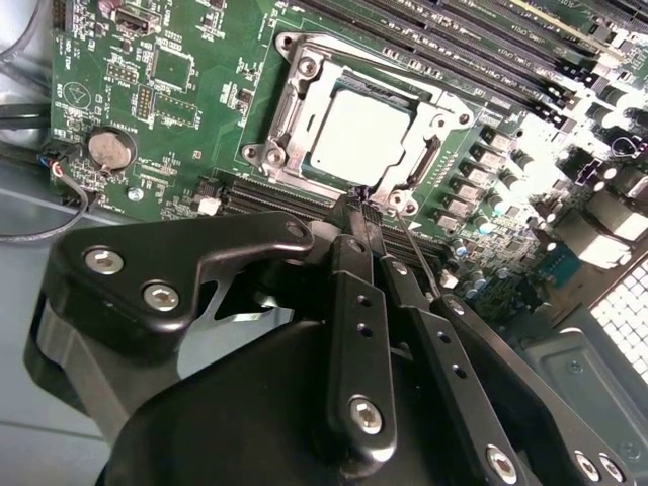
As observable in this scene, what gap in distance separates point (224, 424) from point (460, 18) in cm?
18.3

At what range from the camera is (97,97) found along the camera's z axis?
18.9 cm

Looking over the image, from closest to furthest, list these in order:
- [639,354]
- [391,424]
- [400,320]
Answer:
[391,424] → [400,320] → [639,354]

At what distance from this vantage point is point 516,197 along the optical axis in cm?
22.9

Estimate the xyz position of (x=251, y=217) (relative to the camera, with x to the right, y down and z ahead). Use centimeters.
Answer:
(-1.9, -0.6, 10.7)

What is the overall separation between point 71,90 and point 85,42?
2.5cm

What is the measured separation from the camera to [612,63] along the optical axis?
17.2 centimetres

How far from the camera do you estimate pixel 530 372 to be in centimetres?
10.1

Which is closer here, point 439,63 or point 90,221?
point 439,63

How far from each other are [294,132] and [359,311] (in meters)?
0.13

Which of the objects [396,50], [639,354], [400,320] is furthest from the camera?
[639,354]

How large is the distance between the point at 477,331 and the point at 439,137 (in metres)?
0.12

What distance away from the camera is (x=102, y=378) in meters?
0.07

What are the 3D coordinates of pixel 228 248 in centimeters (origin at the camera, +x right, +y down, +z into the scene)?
(-2.2, 0.2, 9.2)

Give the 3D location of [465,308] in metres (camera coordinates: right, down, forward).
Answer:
(0.042, 0.020, 0.119)

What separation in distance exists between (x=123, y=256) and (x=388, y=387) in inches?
2.17

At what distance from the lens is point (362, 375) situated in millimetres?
72

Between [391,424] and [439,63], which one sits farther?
[439,63]

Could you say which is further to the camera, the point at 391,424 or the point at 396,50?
the point at 396,50

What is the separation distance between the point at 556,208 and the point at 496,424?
19.5 cm

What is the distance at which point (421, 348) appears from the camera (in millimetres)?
89

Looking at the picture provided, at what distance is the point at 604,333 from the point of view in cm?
22.0

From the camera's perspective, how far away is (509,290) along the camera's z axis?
27.2cm
